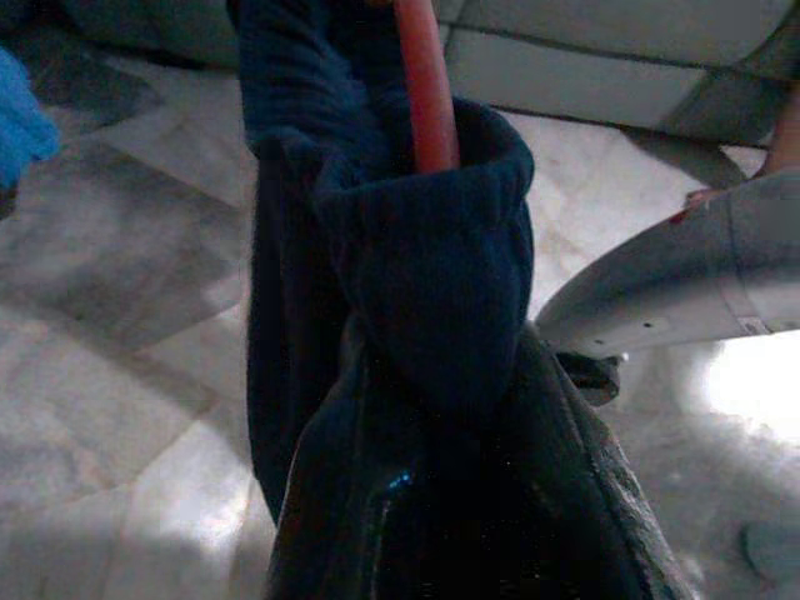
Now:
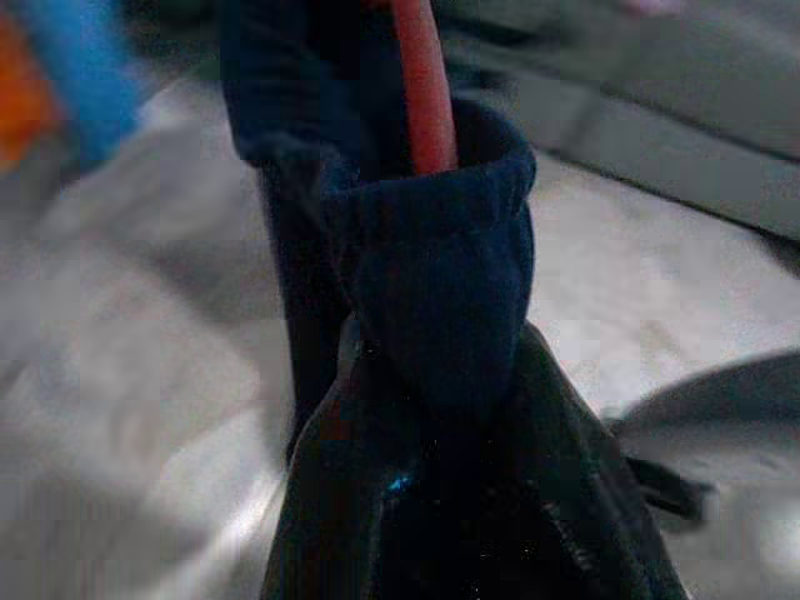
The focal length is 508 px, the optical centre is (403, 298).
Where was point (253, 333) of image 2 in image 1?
[183, 345]
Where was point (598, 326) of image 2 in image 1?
hidden
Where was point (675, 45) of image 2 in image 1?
out of view
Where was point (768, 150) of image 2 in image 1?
[612, 52]
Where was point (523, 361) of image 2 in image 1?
on the gripper
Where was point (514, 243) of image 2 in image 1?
on the gripper
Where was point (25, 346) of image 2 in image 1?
out of view
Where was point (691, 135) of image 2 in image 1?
[545, 52]
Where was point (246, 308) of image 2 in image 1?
[169, 322]
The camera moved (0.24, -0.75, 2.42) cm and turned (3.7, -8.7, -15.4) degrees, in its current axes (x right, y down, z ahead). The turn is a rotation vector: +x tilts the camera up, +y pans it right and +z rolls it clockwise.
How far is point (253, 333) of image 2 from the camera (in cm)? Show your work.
Match in image 1: (183, 345)
Lens distortion: small
With the camera's turn undone = (183, 345) rotated by (-3.7, 8.7, 15.4) degrees = (260, 327)
Parallax in x = 260 - 253 = 7 px, too small to triangulate
Depth by eye ≈ 81.9 cm
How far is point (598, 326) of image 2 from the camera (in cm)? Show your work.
Match in image 1: hidden, so can't triangulate
Depth by eye ≈ 93.5 cm
